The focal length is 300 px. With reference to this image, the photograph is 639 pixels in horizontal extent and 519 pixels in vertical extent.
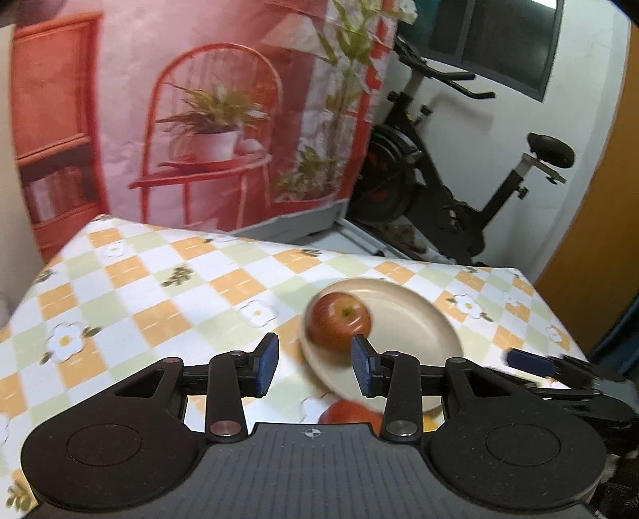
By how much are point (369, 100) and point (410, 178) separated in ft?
1.26

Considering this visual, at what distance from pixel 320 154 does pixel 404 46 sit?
0.66m

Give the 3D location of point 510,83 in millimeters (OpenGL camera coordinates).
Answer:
(963, 909, -999)

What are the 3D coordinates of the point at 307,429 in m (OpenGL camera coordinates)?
(-0.001, -0.036, -0.061)

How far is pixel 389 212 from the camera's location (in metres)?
1.36

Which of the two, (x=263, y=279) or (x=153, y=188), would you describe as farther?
(x=153, y=188)

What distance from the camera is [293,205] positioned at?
1129 mm

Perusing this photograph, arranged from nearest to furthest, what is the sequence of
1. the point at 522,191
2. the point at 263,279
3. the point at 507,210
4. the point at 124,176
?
the point at 263,279 → the point at 124,176 → the point at 522,191 → the point at 507,210

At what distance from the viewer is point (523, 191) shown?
909 mm

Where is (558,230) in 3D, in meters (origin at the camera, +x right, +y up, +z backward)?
(1.123, 0.179, -1.012)

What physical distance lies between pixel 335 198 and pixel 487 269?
0.84 m

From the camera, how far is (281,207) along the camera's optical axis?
1084 mm

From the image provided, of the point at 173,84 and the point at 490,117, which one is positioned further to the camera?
the point at 490,117

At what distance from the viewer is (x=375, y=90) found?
104.4cm

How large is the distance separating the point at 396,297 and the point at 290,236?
0.90 metres

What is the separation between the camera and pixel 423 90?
49.69 inches

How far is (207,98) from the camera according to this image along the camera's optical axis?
63.2cm

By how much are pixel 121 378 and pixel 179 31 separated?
694 mm

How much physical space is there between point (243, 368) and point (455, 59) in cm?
173.5

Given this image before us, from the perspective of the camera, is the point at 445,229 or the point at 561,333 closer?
the point at 561,333

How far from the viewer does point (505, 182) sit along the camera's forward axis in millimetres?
938

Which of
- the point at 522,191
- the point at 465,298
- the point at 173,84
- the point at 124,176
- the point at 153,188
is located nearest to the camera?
the point at 465,298

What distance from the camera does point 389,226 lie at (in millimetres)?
1473
